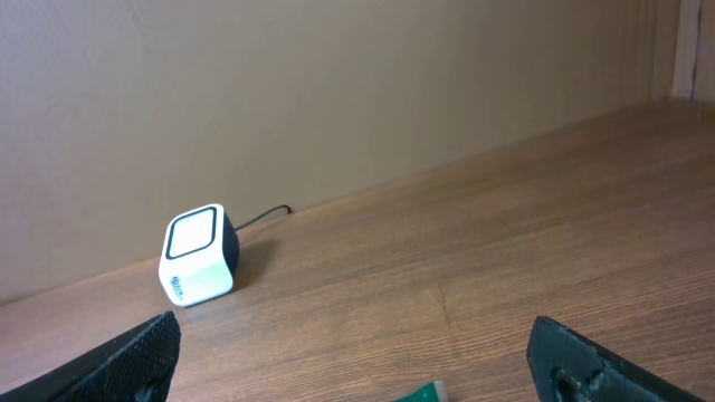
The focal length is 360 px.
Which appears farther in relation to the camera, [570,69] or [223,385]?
[570,69]

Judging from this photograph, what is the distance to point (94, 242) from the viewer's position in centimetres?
65.1

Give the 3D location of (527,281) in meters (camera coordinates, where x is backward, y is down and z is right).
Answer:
(-0.335, 0.076, 0.161)

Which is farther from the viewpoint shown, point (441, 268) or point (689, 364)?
point (441, 268)

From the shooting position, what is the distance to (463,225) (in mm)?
448

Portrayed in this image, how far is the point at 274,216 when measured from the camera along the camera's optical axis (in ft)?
2.12

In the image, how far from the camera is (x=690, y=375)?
0.23 meters

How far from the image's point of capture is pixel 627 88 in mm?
578

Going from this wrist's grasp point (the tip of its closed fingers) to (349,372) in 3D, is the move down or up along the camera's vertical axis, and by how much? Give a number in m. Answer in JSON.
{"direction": "down", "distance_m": 0.113}

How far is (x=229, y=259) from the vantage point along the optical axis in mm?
489

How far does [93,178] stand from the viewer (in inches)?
23.59

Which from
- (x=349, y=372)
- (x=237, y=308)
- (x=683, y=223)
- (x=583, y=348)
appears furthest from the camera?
(x=237, y=308)

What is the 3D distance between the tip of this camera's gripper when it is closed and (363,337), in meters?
0.26

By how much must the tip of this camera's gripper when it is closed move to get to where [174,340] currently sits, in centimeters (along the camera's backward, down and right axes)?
(0.2, 0.1, -4.6)

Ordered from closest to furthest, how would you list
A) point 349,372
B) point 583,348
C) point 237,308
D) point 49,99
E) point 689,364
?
point 583,348
point 689,364
point 349,372
point 237,308
point 49,99

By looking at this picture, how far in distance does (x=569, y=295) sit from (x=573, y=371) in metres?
0.27

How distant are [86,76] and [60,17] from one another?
3.10 inches

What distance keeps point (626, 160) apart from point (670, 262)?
20.4cm

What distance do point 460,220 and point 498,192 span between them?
0.08 m

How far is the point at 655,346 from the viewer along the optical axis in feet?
0.81

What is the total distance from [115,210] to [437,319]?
582 mm

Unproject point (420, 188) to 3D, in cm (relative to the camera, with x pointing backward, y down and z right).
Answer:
(-56.9, -1.8, 10.4)

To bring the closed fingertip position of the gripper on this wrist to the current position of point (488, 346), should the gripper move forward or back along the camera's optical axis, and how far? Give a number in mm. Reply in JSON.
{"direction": "forward", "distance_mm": 192}

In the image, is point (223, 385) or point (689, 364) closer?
point (689, 364)

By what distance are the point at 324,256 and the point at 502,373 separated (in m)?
0.27

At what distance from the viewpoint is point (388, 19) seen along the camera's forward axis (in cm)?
51.8

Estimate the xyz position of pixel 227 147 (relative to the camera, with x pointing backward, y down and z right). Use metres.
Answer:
(-0.590, -0.084, -0.207)
